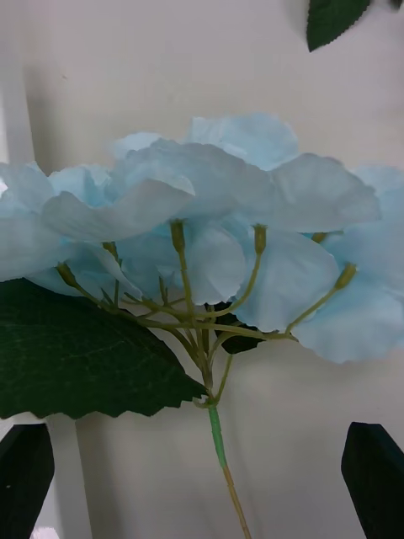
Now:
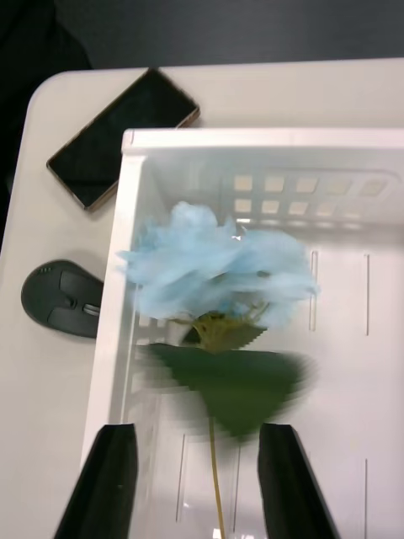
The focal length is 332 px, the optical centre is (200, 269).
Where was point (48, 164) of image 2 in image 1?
out of view
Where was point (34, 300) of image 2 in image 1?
out of view
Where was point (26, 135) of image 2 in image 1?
out of view
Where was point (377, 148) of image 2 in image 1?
out of view
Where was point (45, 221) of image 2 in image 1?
out of view
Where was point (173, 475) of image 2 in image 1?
out of view
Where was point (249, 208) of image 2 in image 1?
out of view
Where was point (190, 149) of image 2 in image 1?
out of view
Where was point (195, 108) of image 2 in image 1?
out of view
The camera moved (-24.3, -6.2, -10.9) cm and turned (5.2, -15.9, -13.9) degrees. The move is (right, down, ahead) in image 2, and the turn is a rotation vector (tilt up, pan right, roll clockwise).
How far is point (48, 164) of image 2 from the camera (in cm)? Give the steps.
In image 1: out of view, so can't triangulate
Depth ≈ 36.3 cm
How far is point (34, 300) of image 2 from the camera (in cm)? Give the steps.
In image 1: out of view, so can't triangulate
Depth ≈ 32.8 cm
